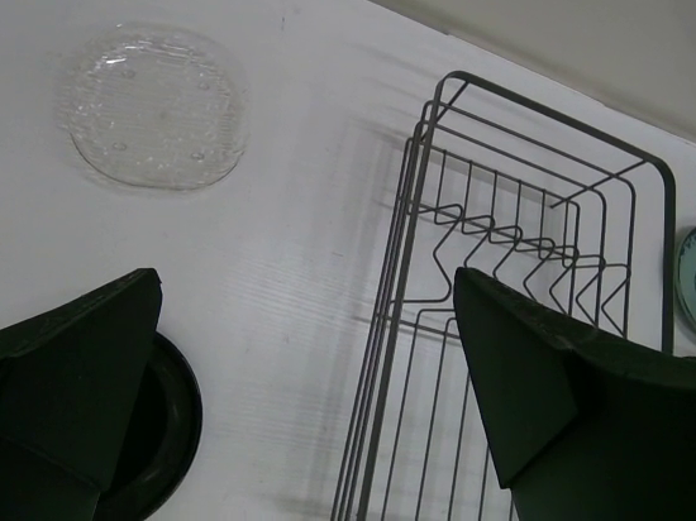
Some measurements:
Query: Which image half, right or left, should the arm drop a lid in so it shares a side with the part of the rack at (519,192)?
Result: Right.
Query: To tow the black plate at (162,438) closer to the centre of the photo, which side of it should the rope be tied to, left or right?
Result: Right.
